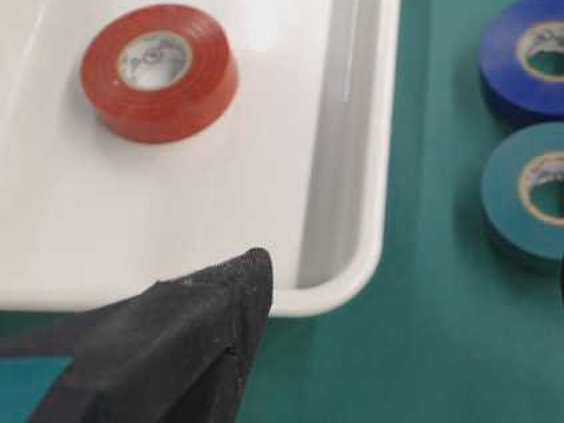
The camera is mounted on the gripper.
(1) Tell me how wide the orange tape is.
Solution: Looks like 7.1 cm.
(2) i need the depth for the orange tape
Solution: Close to 43.2 cm.
